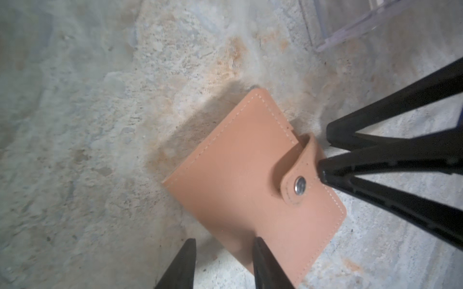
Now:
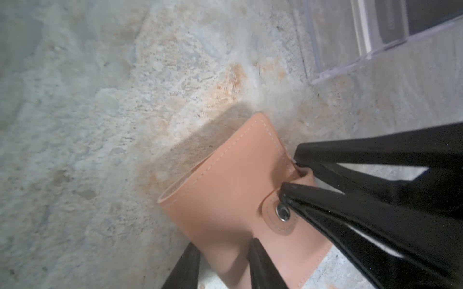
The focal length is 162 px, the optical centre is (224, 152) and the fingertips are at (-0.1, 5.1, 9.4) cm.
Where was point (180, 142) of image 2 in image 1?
[185, 120]
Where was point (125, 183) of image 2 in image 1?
[136, 160]
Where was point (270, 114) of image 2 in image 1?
[273, 87]
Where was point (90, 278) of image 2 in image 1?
[112, 245]
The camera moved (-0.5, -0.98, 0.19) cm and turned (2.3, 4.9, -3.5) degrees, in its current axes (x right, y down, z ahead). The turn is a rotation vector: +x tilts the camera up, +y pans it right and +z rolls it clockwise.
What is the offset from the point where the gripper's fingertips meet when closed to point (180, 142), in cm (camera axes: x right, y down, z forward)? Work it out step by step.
In image 1: (185, 120)
Lens distortion: small
Corrected for the turn = (185, 120) rotated by (-2.3, -4.9, 3.5) degrees = (172, 123)
Parallax in y = 123 - 142 = -19 px
Pixels from centre = 123 - 152 = -29 px
Depth = (focal length * move down - pixels from centre * move ahead) / parallax = (162 * (-0.98) - (-29) * 0.19) / (-19) = (-158.76 - (-5.51)) / (-19) = -153.25 / (-19) = 8.1 cm
Right of the camera = (x - centre x) * depth / focal length = (180 - 224) * 8.1 / 162 = -2.2 cm
Down from the camera = (y - centre y) * depth / focal length = (142 - 152) * 8.1 / 162 = -0.5 cm
From the fingertips = (right, down, depth) - fingertips = (-2.2, -0.5, 8.1) - (-0.1, 5.1, 9.4) = (-2.1, -5.6, -1.3) cm
Would closing now pinch that exact spot? no
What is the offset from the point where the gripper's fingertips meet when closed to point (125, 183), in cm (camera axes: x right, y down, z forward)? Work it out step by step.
In image 1: (136, 160)
Lens distortion: small
Corrected for the turn = (136, 160) rotated by (-2.3, -4.9, 3.5) degrees = (116, 161)
Parallax in y = 161 - 183 = -22 px
Pixels from centre = 161 - 152 = 9 px
Depth = (focal length * move down - pixels from centre * move ahead) / parallax = (162 * (-0.98) - 9 * 0.19) / (-22) = (-158.76 - 1.71) / (-22) = -160.47 / (-22) = 7.3 cm
Right of the camera = (x - centre x) * depth / focal length = (125 - 224) * 7.3 / 162 = -4.5 cm
Down from the camera = (y - centre y) * depth / focal length = (183 - 152) * 7.3 / 162 = 1.4 cm
From the fingertips = (right, down, depth) - fingertips = (-4.5, 1.4, 7.3) - (-0.1, 5.1, 9.4) = (-4.4, -3.7, -2.1) cm
Would closing now pinch that exact spot? no
